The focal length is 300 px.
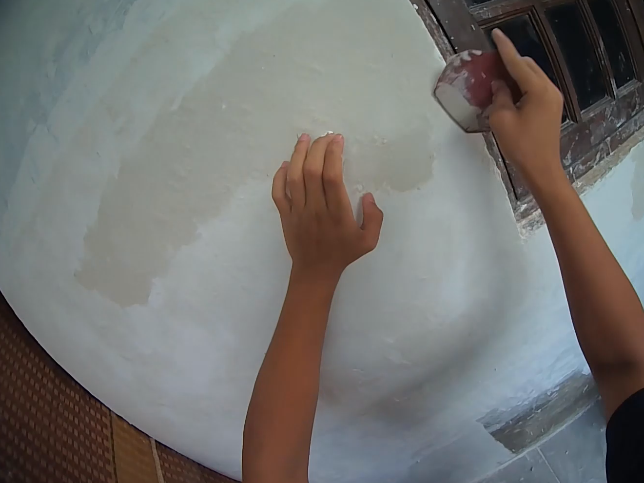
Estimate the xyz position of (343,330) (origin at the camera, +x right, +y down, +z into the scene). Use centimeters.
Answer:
(2.8, 12.7, 41.5)

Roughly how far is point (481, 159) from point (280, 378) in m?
0.336

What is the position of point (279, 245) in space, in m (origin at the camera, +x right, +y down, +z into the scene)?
(-0.051, 0.004, 0.354)

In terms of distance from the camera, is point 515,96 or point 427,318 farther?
point 427,318

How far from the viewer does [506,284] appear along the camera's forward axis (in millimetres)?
396

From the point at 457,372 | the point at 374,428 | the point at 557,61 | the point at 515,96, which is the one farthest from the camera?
the point at 374,428

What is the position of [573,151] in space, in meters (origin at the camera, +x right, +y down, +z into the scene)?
(0.401, -0.151, 0.342)

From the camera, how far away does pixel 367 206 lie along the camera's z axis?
312mm

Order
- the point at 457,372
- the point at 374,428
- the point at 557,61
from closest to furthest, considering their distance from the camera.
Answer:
the point at 557,61 < the point at 457,372 < the point at 374,428

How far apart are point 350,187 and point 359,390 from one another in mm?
357

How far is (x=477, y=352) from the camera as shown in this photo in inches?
18.20

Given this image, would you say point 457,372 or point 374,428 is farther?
point 374,428

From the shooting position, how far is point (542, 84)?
0.173 metres

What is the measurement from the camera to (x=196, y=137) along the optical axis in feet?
0.955

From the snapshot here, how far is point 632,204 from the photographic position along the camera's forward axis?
0.351m

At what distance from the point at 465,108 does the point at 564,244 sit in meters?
0.178

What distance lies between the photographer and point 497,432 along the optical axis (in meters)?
0.666

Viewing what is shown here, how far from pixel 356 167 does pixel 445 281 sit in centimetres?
20.0

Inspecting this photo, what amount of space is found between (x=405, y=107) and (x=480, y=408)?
68.8 centimetres

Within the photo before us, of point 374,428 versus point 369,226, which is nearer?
point 369,226

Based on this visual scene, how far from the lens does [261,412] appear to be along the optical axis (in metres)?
0.255

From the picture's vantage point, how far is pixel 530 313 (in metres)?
0.435

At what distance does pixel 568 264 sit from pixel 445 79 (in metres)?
0.229
